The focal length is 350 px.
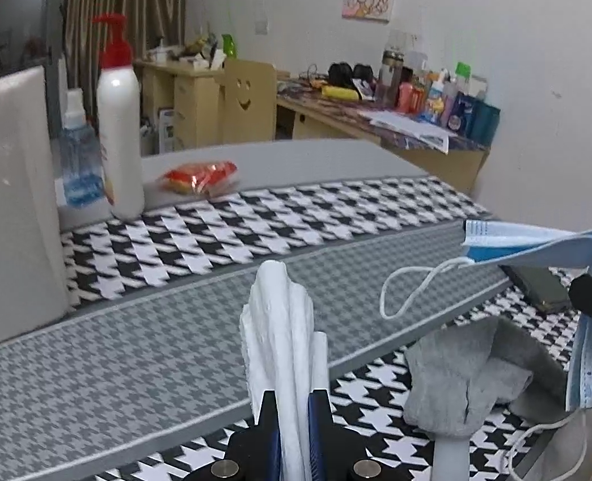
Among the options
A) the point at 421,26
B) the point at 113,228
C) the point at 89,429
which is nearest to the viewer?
the point at 89,429

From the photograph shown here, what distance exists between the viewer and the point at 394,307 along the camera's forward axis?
26.0 centimetres

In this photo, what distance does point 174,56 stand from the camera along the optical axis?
240.3 cm

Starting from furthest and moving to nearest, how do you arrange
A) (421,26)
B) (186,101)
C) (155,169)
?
(186,101) > (421,26) > (155,169)

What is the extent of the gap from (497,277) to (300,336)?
281 mm

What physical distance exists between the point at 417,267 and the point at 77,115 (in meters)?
0.37

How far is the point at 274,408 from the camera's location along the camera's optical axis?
10.7 cm

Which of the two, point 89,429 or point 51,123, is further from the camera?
point 51,123

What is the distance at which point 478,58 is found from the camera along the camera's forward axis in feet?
3.27

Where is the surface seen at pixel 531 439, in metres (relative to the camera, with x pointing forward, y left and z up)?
(0.166, -0.161, -0.123)

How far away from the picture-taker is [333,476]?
0.07 m

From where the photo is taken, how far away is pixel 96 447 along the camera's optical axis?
0.438 feet

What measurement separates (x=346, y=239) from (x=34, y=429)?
296mm

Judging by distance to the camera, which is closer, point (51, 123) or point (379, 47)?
point (379, 47)

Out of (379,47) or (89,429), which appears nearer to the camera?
(89,429)

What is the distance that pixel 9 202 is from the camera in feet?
0.47

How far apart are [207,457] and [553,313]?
35.3 cm

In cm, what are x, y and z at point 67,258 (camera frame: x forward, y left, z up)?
(25.7, 19.7, -0.7)

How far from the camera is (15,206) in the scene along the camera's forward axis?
147mm

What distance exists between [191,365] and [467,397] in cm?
16.4

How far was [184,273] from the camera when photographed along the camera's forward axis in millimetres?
258

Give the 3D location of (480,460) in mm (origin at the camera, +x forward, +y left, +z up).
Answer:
(153, -111, -123)

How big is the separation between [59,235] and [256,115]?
0.95 m
